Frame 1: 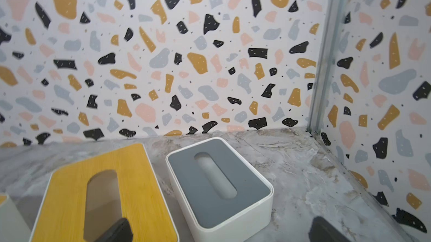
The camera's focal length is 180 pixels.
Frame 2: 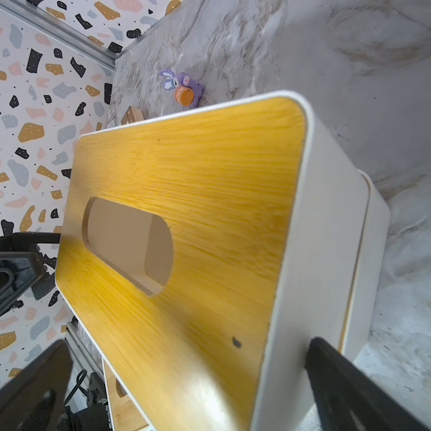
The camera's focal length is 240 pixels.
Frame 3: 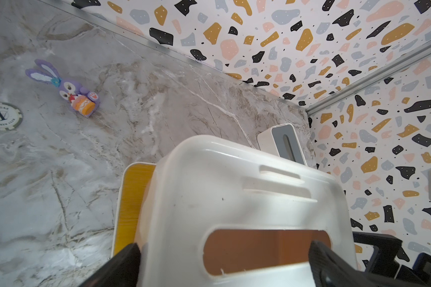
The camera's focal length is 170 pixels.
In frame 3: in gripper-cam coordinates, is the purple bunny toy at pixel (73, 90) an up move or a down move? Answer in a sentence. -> For the jaws to point directly at the purple bunny toy at pixel (73, 90), the camera frame direction is up.
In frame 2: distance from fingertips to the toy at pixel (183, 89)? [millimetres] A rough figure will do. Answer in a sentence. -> The toy at pixel (183, 89) lies roughly 355 mm from the fingertips.
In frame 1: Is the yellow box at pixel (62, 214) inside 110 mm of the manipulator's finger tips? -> No
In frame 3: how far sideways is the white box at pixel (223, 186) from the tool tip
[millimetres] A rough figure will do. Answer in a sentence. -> To line the gripper up with the white box at pixel (223, 186), it needs to move 2 mm left.
